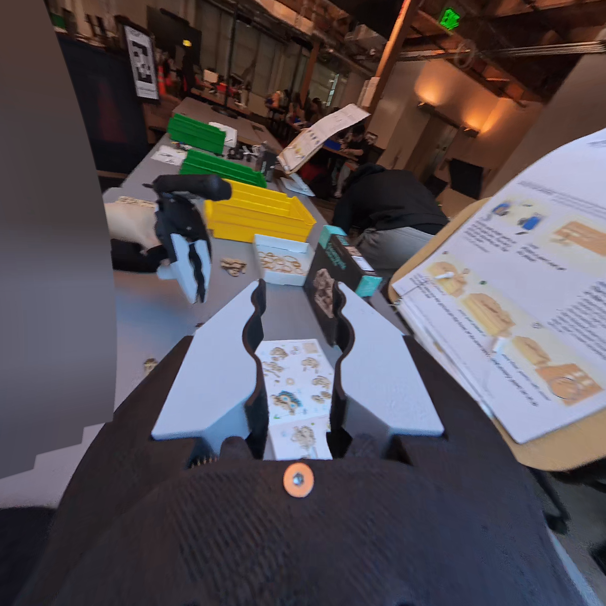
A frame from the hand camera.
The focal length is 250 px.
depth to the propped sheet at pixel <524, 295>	12.7 in
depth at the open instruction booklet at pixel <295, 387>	15.9 in
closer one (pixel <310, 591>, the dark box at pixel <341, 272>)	Pixel <310, 591>
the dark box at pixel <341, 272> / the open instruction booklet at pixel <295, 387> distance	8.7 in
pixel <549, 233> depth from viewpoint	12.8 in
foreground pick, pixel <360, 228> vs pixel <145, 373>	Pixel <145, 373>
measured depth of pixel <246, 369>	3.1 in
